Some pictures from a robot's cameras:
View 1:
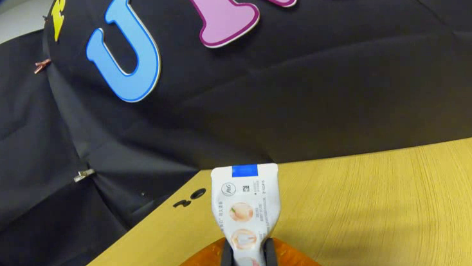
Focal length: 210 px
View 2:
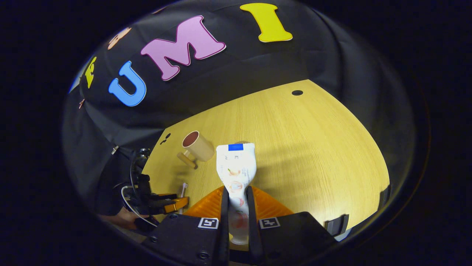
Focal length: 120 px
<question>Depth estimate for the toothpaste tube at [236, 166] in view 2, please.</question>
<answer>121 millimetres.</answer>
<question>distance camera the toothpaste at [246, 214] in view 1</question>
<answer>119 millimetres.</answer>
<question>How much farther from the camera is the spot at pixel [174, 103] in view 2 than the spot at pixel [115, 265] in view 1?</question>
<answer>256 millimetres.</answer>
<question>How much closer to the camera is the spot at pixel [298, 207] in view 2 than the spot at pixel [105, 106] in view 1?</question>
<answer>441 millimetres.</answer>
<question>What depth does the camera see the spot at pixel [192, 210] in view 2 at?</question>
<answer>80 millimetres.</answer>
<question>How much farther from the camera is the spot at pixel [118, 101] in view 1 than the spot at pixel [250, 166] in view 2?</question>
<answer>457 millimetres.</answer>
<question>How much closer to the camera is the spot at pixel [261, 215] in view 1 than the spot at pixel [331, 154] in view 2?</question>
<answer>109 millimetres.</answer>
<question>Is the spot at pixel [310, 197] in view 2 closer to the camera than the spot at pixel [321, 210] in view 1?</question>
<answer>Yep.</answer>
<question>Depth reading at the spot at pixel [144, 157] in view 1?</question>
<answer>700 millimetres.</answer>
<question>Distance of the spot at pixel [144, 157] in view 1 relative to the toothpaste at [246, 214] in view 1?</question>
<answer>673 millimetres.</answer>
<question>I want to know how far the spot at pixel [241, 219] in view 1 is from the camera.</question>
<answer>118 millimetres.</answer>
